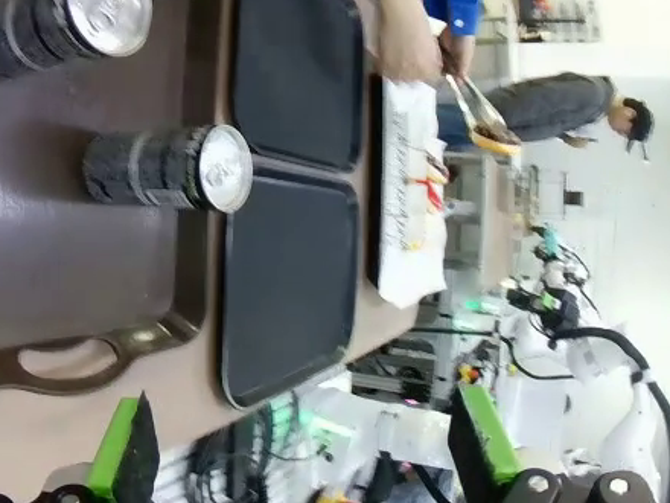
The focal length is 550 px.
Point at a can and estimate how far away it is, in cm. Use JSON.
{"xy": [194, 166], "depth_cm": 31.5}
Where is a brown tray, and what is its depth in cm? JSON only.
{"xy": [6, 262], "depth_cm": 32.8}
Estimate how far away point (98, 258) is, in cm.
39.9
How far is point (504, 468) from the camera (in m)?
0.10
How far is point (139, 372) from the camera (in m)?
0.44
